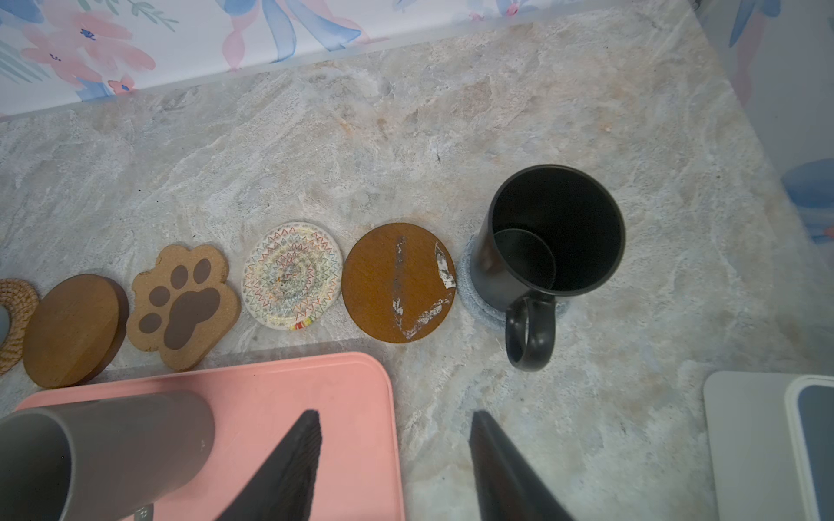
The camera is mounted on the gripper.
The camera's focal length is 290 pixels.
### How far does the black cup lie from the point of view of this shot? Tell me briefly.
Somewhere near 25.5 centimetres.

### I want to know how far the brown round at <398, 295> is from the camera. Tell me briefly.
Depth: 27.2 centimetres.

### Can I get the width of the brown round at <398, 295>? Tell me briefly.
I'd put it at 10.7 centimetres.

